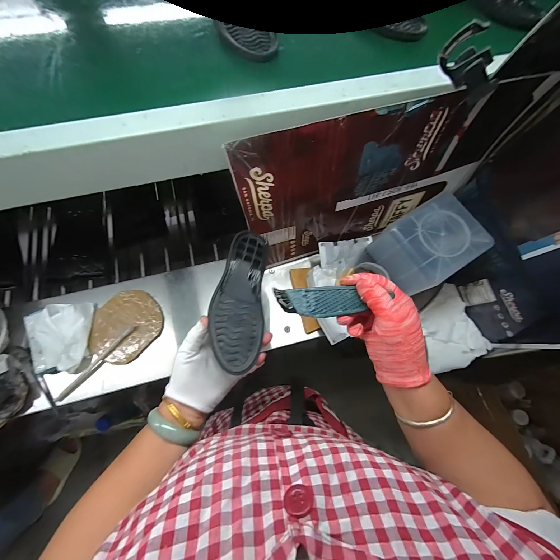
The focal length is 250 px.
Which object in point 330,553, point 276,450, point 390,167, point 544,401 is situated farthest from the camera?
point 544,401

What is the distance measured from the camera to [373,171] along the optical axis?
0.42 metres

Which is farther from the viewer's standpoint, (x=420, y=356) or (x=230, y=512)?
(x=420, y=356)

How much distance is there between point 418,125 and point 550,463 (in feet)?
4.18

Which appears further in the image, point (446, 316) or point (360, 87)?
point (446, 316)

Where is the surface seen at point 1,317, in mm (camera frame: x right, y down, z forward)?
(-615, 84, 547)

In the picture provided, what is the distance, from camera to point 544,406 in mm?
943

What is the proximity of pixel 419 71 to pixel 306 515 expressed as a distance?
52.6 centimetres

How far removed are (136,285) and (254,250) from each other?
375mm

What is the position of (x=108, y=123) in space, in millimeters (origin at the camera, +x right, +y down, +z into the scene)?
(-211, -192, 305)

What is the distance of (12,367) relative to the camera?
0.52 meters

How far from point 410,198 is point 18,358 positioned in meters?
0.89

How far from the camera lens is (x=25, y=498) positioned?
982 millimetres

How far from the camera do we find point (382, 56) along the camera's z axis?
0.41 metres

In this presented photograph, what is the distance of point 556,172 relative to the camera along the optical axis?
349mm

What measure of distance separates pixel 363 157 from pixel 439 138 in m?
0.13

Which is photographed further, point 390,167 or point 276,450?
point 390,167

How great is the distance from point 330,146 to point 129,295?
1.741 feet

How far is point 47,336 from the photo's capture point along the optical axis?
512 mm

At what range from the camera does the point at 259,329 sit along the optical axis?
35.1cm

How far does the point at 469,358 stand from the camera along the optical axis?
52.4 cm

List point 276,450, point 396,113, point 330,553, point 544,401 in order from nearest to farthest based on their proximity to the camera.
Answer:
point 330,553 < point 276,450 < point 396,113 < point 544,401

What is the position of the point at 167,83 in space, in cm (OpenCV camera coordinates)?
(-18.0, -31.3, 39.5)
